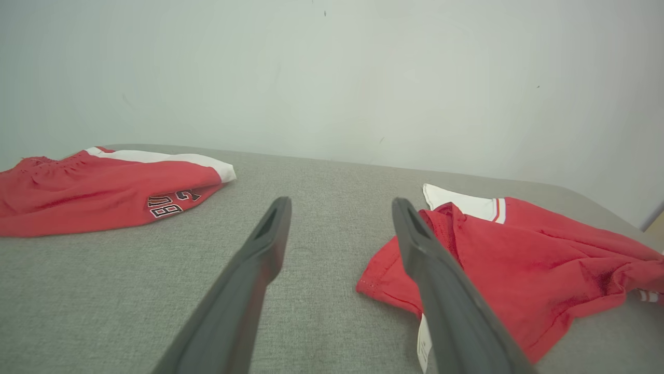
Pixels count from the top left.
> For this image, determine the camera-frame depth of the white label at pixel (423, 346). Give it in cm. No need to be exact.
19 cm
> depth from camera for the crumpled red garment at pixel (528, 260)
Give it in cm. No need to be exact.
26 cm
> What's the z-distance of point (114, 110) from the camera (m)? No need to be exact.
0.55 m
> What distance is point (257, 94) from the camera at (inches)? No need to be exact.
22 in
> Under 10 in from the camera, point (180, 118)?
nope
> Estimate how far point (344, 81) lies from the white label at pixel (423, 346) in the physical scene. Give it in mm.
549 mm
